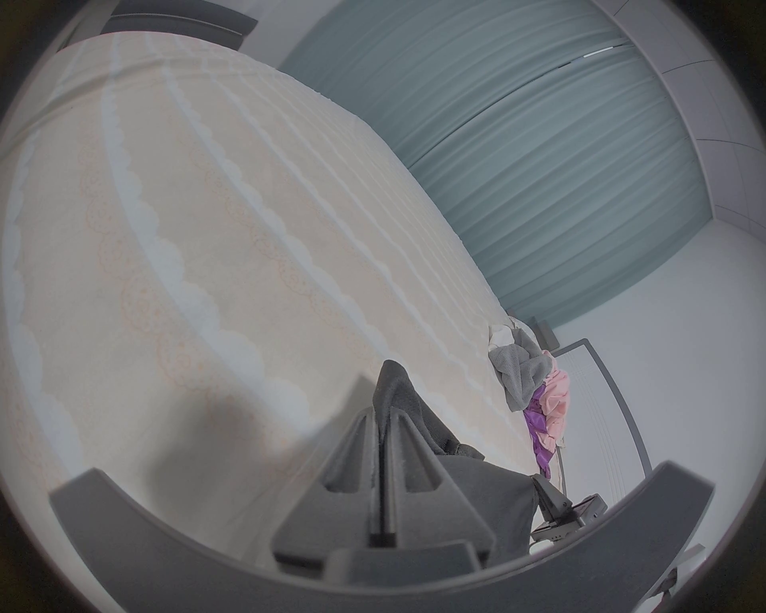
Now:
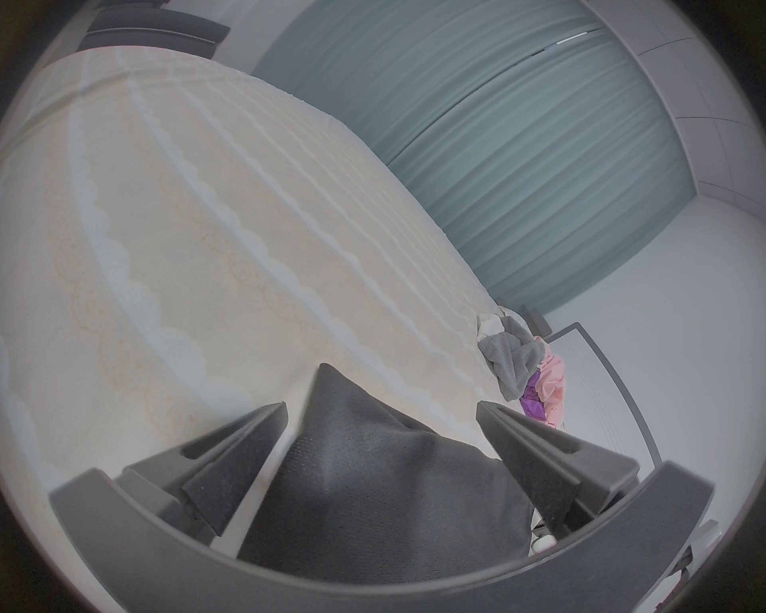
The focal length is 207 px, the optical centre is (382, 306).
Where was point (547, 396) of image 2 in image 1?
[550, 410]
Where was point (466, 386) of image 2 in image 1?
[477, 394]
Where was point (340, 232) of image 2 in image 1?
[371, 241]
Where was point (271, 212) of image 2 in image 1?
[312, 220]
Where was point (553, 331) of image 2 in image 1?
[561, 345]
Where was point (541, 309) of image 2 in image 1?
[551, 322]
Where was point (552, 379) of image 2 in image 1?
[556, 393]
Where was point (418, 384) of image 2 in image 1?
[437, 390]
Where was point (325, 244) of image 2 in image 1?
[360, 253]
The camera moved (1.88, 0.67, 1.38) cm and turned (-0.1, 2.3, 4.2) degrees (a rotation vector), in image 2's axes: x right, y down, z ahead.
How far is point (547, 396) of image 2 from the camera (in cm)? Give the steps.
In image 1: (550, 410)
Lens distortion: too large to triangulate
Estimated depth ≈ 41.8 cm
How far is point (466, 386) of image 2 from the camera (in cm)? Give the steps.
In image 1: (477, 394)
Lens distortion: too large to triangulate
Estimated depth ≈ 24.4 cm
